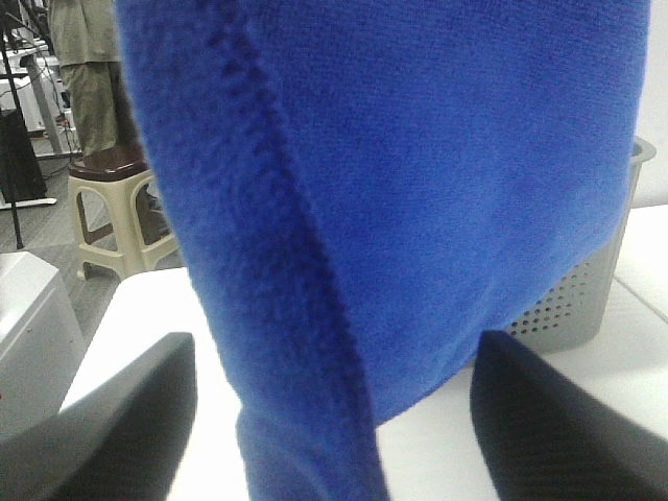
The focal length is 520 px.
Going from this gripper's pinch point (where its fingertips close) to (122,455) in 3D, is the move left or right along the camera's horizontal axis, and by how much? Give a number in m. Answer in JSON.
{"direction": "left", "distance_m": 0.033}

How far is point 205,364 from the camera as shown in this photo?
50.3 cm

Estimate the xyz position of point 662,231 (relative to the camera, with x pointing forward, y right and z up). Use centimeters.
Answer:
(64.5, 40.1, 0.2)

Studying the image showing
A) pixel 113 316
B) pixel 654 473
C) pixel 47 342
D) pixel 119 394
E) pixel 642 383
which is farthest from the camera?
pixel 47 342

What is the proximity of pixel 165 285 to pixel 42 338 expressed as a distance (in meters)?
0.894

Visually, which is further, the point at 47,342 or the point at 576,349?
the point at 47,342

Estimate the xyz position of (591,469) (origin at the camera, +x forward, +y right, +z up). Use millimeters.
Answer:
(72, 35, -32)

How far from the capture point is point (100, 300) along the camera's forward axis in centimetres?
196.4

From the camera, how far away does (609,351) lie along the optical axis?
0.470 meters

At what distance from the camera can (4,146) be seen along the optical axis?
270.4 cm

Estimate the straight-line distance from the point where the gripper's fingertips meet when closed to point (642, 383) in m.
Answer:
0.413

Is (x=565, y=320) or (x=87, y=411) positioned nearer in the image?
(x=87, y=411)

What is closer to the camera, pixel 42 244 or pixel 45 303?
pixel 45 303

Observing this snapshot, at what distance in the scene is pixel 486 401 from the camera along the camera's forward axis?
0.367 ft

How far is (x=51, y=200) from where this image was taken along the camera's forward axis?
2879 mm

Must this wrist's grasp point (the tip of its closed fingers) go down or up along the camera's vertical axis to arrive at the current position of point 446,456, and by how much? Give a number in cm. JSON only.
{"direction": "down", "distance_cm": 13.5}

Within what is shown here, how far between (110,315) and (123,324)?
0.093 feet

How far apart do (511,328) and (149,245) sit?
199.6cm

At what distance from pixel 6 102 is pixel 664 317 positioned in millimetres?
3308

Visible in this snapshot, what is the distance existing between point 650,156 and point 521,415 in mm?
375

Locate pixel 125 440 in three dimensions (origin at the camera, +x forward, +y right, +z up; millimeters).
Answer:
(82, -33, -33)

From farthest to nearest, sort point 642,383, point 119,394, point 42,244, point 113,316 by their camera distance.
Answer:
point 42,244, point 113,316, point 642,383, point 119,394

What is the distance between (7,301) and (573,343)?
1312 mm

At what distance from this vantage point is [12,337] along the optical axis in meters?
1.194

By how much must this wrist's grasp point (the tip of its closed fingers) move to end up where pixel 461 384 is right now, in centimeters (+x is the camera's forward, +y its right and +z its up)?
(33.1, 11.0, -10.0)

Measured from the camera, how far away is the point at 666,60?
2.007 ft

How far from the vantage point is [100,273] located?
7.055ft
